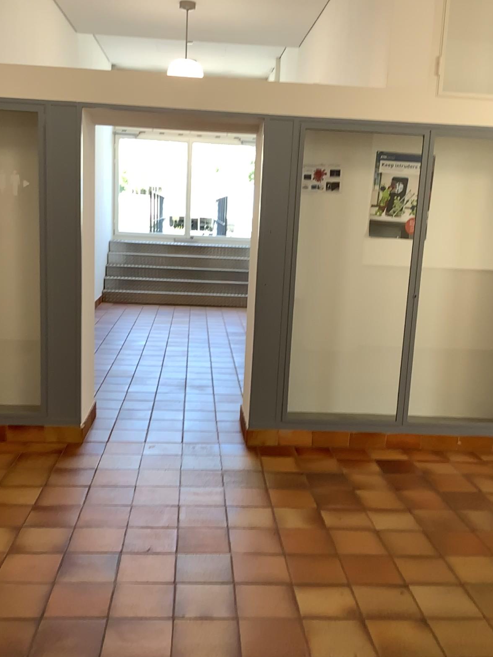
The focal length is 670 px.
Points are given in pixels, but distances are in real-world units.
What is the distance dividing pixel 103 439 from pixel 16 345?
36.3 inches

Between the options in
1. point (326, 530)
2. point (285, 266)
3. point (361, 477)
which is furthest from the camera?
point (285, 266)

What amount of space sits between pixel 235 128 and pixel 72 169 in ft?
3.67

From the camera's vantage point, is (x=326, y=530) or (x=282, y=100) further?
(x=282, y=100)

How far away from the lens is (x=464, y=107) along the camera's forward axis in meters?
4.32

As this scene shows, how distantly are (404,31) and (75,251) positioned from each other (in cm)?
249

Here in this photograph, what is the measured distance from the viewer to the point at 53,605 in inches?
106

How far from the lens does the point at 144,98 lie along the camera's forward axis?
4163 mm

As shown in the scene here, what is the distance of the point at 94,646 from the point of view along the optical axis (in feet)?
8.03

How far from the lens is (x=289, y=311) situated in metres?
4.64

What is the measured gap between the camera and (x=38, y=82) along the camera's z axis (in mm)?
4073

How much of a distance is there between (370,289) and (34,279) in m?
2.38

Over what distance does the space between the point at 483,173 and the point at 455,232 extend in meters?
0.47

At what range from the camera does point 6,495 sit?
143 inches

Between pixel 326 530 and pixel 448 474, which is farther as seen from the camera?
pixel 448 474

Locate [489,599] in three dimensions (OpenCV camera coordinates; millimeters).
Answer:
(1047, 1166, 2884)

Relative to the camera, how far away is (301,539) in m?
3.33

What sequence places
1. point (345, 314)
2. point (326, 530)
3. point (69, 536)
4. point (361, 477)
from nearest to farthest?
point (69, 536) < point (326, 530) < point (361, 477) < point (345, 314)

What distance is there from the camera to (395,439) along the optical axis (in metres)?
4.76

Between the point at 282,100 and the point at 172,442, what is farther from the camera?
the point at 172,442

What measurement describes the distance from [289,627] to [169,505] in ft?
3.97

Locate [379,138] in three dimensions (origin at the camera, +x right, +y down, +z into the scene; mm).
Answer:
(918, -1307, 4589)

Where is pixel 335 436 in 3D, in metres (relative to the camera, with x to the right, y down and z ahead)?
(0.63, 0.77, 4.75)
